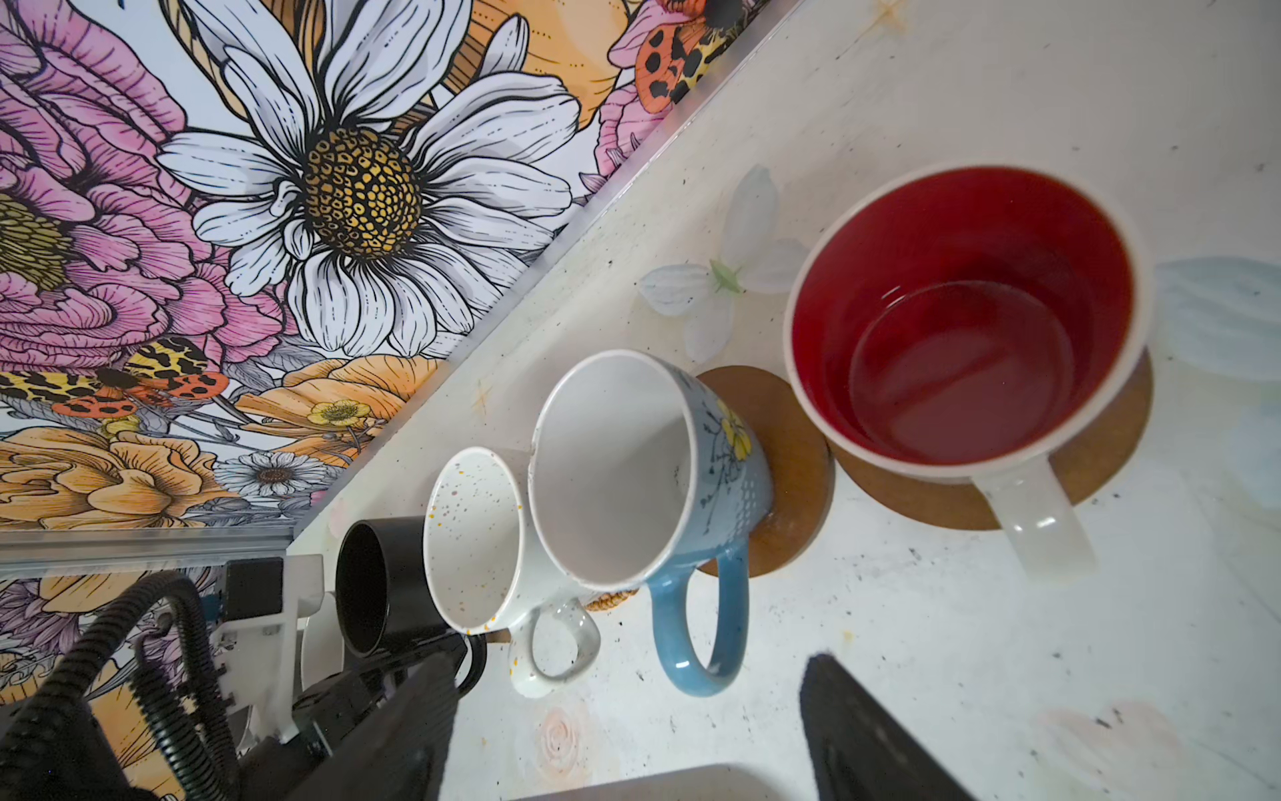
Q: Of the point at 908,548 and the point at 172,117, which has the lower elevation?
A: point at 908,548
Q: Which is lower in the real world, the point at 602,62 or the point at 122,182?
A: point at 602,62
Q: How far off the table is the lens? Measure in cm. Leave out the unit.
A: 24
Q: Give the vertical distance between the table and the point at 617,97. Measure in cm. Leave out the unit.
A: 2
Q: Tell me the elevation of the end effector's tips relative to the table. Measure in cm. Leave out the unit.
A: 16
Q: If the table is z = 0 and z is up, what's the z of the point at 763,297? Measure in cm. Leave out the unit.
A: 0
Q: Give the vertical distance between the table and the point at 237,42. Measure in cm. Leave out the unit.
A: 21
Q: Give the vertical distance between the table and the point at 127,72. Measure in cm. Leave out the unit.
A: 24
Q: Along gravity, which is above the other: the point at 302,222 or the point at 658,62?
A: point at 302,222
